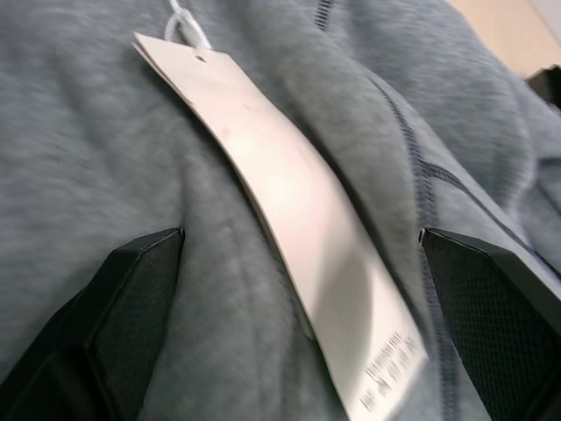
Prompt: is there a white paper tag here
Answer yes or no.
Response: yes

